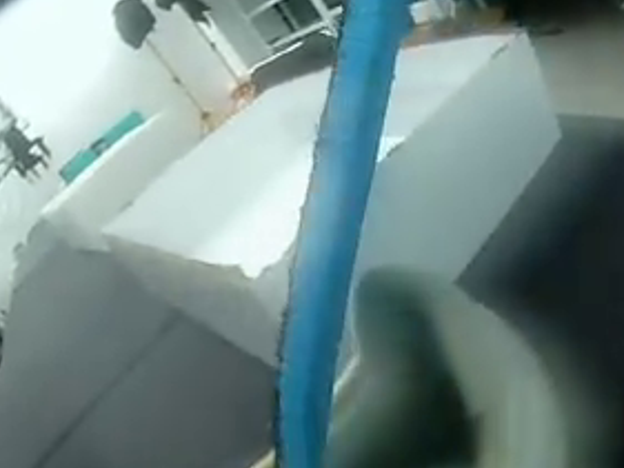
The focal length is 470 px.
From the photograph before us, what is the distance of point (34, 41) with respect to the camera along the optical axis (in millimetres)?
3532

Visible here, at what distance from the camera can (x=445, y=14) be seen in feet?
9.198

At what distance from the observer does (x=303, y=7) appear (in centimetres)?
422.3

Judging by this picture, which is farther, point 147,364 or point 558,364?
point 147,364

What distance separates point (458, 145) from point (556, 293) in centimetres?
10.4

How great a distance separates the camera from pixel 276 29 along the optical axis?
4605mm

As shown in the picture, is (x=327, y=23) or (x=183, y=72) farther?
(x=183, y=72)

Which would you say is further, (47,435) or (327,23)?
(327,23)

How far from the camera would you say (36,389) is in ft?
1.835

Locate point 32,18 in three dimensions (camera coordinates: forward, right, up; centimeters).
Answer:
(348.2, -250.7, 216.5)

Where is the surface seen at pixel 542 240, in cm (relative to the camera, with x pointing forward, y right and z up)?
(27.3, 14.5, 0.2)

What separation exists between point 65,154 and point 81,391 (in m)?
3.967

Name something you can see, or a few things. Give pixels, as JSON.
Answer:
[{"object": "shoe", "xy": [407, 380]}]

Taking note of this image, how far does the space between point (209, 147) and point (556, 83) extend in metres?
2.270

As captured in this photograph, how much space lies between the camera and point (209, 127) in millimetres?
4510

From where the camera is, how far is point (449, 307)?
0.116 m

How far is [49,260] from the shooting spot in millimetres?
1282

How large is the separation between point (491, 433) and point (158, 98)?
456.3 cm
